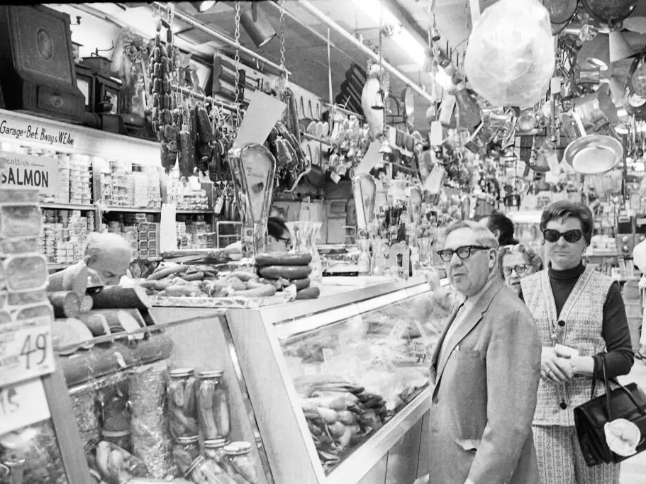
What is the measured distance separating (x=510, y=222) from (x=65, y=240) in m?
4.03

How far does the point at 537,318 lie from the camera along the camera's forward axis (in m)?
2.84

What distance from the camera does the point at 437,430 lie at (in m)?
2.47

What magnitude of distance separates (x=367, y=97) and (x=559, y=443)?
3297 mm

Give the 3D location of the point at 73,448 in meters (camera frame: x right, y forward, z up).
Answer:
(-0.42, 1.14, -0.35)

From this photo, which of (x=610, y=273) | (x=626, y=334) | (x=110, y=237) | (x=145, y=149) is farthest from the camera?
(x=610, y=273)

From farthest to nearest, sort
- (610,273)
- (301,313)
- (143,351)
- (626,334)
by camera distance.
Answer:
(610,273)
(626,334)
(301,313)
(143,351)

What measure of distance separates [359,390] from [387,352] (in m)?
0.58

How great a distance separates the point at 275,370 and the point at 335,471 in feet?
1.64

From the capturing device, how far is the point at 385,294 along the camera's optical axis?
338 cm

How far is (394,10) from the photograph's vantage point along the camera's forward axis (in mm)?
7193

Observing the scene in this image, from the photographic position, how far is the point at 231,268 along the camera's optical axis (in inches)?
109

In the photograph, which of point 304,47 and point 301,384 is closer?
point 301,384

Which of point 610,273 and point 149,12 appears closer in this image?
point 149,12

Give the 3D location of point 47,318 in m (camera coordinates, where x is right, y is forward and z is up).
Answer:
(-0.42, 1.04, -0.12)

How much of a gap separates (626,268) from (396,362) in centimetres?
985

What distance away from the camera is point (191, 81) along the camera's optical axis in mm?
6330

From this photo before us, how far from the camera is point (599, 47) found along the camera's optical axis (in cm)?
813

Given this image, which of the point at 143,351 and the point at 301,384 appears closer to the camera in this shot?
the point at 143,351

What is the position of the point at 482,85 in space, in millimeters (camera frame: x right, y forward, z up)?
(612, 2631, 601)

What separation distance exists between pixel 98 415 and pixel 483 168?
9595 mm

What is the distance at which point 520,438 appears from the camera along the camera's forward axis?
7.38 ft

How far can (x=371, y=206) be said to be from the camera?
13.1ft
